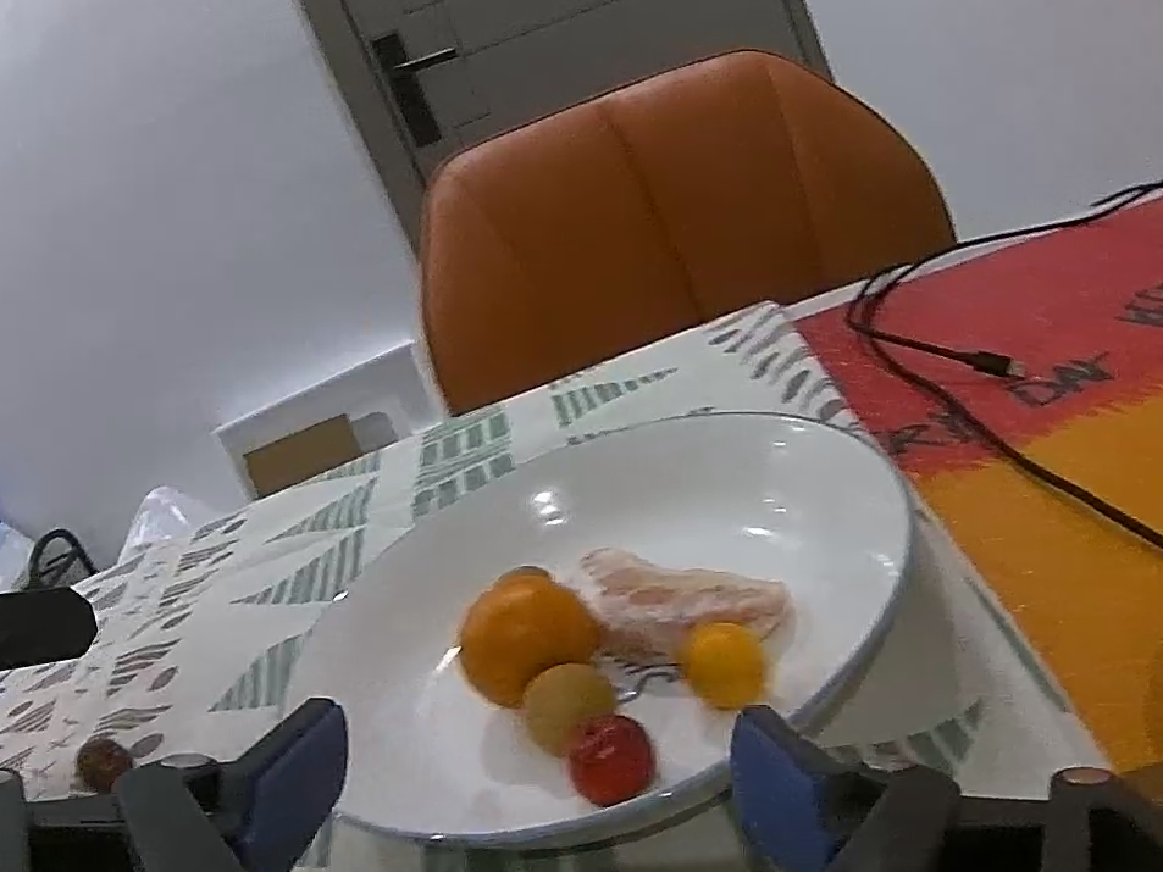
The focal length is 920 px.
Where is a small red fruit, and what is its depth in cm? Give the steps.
Position in the image: (613, 760)
Edges: (570, 772), (651, 745)
Apparent size = √((651 − 570)² + (772 − 745)²) = 85 px
True size ≈ 2.2 cm
Depth = focal length × true size / apparent size = 920 × 2.2 / 85 = 23.8 cm
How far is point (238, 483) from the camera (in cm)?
189.9
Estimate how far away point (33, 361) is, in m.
1.780
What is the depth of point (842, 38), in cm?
143.7
